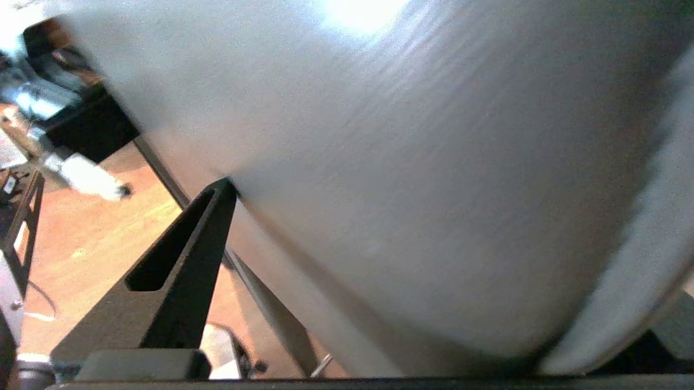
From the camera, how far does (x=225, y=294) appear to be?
0.963 m

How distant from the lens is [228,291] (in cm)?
96.8

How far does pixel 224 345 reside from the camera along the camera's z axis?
841 millimetres
